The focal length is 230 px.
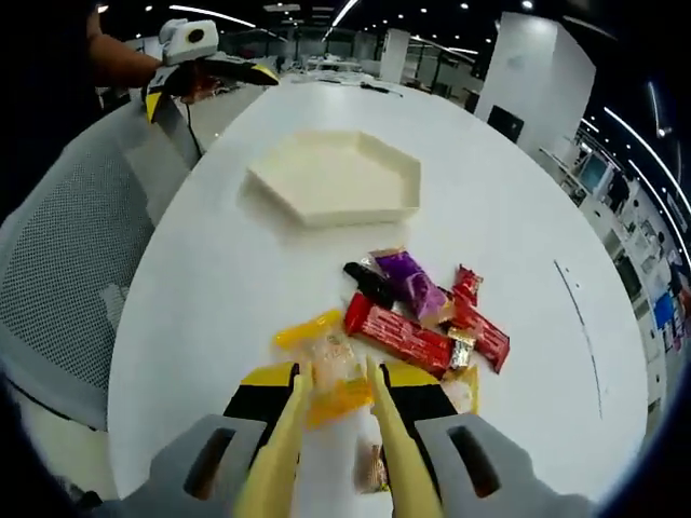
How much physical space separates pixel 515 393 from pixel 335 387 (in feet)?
0.55

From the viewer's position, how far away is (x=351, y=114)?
49.0cm

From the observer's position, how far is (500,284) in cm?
21.0

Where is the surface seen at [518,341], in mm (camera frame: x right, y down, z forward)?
(179, 77, 168)

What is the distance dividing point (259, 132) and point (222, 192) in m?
0.21

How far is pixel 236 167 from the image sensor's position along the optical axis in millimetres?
284

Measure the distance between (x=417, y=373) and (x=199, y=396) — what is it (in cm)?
14.2

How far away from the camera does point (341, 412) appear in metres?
0.12

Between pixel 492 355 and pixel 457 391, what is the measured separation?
0.06 meters

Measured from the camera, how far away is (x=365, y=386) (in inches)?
5.23

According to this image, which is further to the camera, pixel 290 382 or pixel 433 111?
pixel 433 111

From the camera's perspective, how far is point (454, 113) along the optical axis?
0.84m

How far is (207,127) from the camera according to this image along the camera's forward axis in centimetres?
260.8

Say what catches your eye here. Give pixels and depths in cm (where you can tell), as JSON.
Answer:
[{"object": "pale-and-yellow wrapped snack", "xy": [333, 370], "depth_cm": 13.8}, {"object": "mesh chair", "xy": [65, 280]}, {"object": "red bar", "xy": [396, 335], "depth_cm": 14.9}, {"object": "hexagonal tray", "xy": [335, 178], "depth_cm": 27.6}, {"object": "purple packet", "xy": [408, 283], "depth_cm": 17.3}, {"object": "yellow wrapper", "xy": [308, 327], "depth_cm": 15.4}]

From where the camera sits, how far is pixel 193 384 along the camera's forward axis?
0.12 metres

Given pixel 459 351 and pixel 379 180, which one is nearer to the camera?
pixel 459 351

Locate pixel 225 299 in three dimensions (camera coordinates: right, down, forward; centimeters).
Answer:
(-9.3, 2.8, 16.6)

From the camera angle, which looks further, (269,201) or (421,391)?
(269,201)
